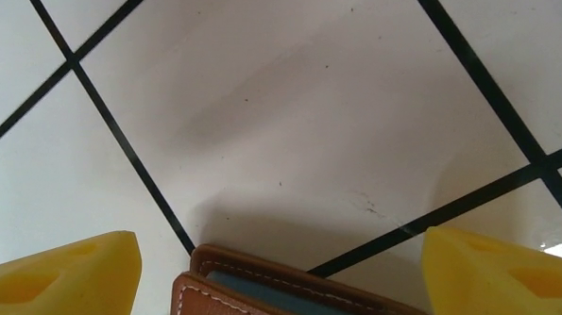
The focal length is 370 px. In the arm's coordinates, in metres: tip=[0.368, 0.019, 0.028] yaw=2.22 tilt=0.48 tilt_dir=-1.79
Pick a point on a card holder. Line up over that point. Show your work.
Card holder: at (232, 291)
Spot straight below the gripper: (298, 222)
Gap right in the picture ≈ -0.013 m
Gap up in the picture ≈ -0.014 m
Picture right, in the arm's axes = (cos(yaw), sin(yaw)) = (cos(2.22), sin(2.22)) = (-0.605, 0.797)
Picture up, in the arm's axes = (-sin(yaw), cos(yaw)) = (-0.797, -0.605)
Move = gap right × picture right + gap up × picture up = -0.013 × (-0.605, 0.797) + (-0.014) × (-0.797, -0.605) = (0.019, -0.002) m
New position = tip + move = (0.368, 0.019) + (0.019, -0.002) = (0.387, 0.017) m
Length of the move = √(0.019² + (-0.002)²) = 0.019 m
Lined up before the move (within 0.02 m)? 0.019 < 0.02, so yes
